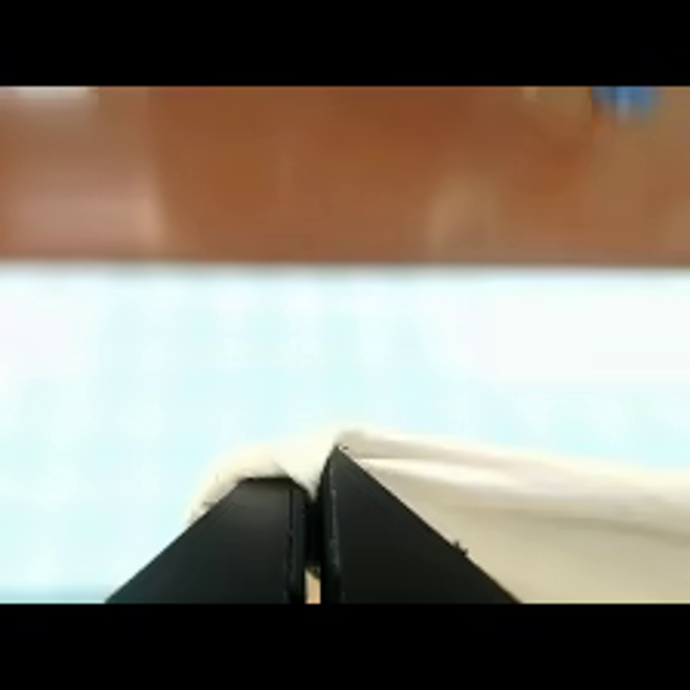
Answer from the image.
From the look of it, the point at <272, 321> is 80.2 cm from the camera.
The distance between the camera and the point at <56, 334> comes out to 77.4 cm.
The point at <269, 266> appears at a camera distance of 84.7 cm.
